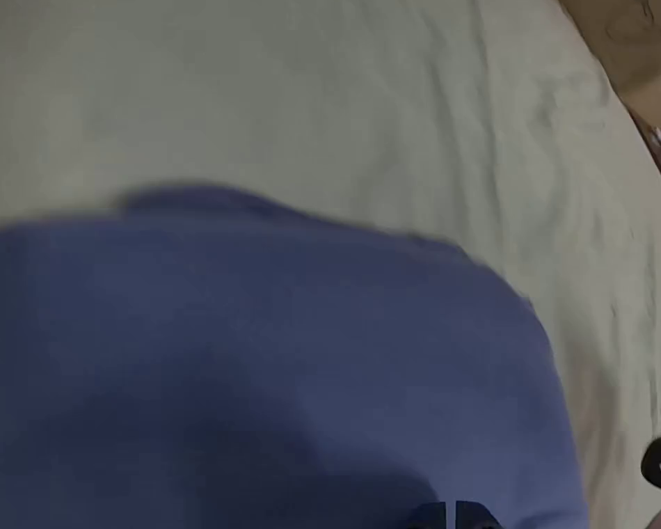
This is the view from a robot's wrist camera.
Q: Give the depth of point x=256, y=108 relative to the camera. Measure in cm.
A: 18.3 cm
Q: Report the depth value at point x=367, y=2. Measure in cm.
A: 26.5 cm
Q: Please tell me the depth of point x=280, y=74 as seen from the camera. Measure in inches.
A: 7.8 in
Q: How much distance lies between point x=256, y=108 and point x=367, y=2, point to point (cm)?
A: 15.8 cm
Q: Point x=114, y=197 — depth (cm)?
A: 14.0 cm
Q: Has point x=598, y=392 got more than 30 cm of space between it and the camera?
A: no
